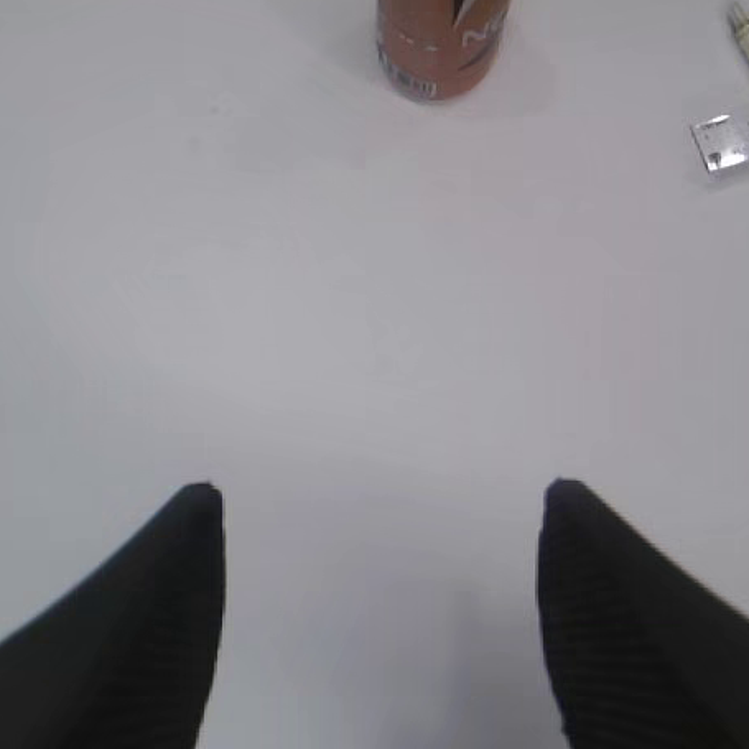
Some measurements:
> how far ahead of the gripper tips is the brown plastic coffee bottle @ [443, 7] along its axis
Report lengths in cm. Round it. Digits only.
23
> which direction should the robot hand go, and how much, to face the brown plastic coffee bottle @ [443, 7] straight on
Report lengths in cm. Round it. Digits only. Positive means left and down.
-3, -7
